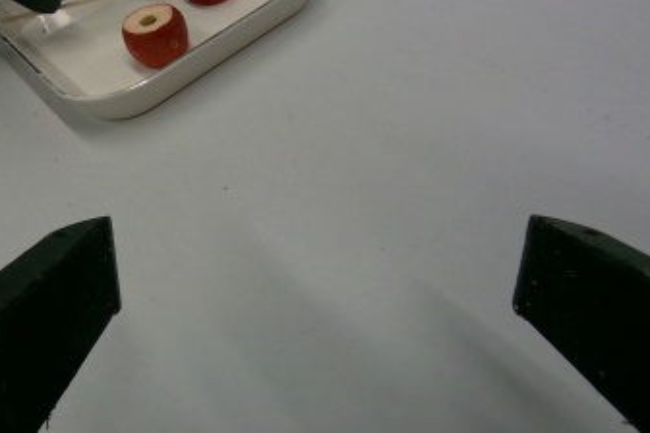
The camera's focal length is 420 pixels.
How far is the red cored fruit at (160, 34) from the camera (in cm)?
20.0
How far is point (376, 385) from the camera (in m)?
0.111
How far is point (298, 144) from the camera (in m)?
0.167
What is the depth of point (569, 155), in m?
0.145
